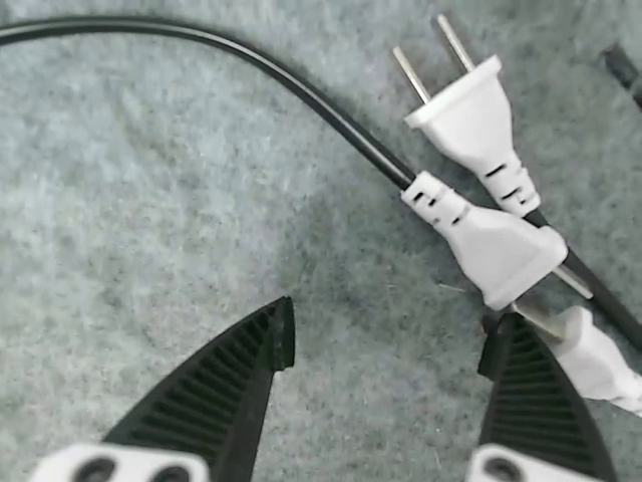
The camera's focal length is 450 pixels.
Report the point-to-point distance between pixel <347, 29> and pixel <202, 123>. Give it in millimetres. No need to be exact. Write numbers in words.

forty-six millimetres

How far off is pixel <152, 19> from whoever took this picture? Give it in millimetres. No need to be exact. Write numbers in words.

one hundred eighteen millimetres

What's the distance to pixel <365, 221> from the camera position? Give it in millimetres. No need to be exact. Write numbers in words.

one hundred twenty-seven millimetres

Please determine how far apart pixel <365, 221> and pixel <238, 180> are. Give it in millimetres. No need to be exact. Write numbers in words.

thirty-seven millimetres

How far is pixel <218, 63> to pixel <399, 121>? Give it in millimetres. No need to be exact. Write numbers in words.

fifty-one millimetres

Report the depth value at pixel <238, 180>. Give it in millimetres. No need to be exact. Write numbers in words.

one hundred twenty-five millimetres

Where along the depth axis is pixel <202, 123>, counting from the camera? Give it in millimetres. No need to be exact. Write numbers in words.

one hundred twenty-three millimetres

